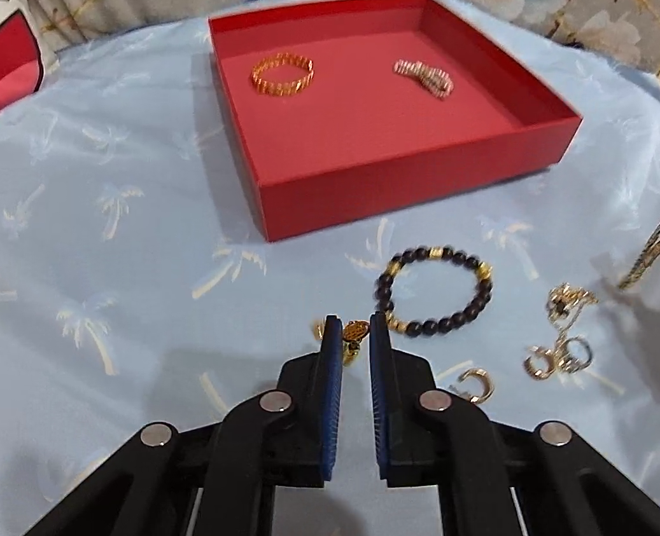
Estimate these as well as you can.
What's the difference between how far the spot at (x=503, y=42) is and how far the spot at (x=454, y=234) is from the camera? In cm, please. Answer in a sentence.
Subtracting the depth of the spot at (x=454, y=234) from that of the spot at (x=503, y=42) gives 12.7 cm.
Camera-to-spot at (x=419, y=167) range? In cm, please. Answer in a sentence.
The distance between the lens and the spot at (x=419, y=167) is 21.4 cm.
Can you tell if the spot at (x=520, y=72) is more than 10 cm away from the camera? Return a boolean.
true
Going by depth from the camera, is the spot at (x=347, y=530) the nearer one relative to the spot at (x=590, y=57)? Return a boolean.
true
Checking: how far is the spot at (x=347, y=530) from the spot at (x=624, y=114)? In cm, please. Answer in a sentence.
The segment joining the spot at (x=347, y=530) and the spot at (x=624, y=114) has a length of 47.7 cm.
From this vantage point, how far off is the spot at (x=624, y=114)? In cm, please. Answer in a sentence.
Seen from the camera, the spot at (x=624, y=114) lies at a depth of 33.1 cm.
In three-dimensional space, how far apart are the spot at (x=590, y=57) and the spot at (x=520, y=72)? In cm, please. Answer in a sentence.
The distance from the spot at (x=590, y=57) to the spot at (x=520, y=72) is 25.1 cm.
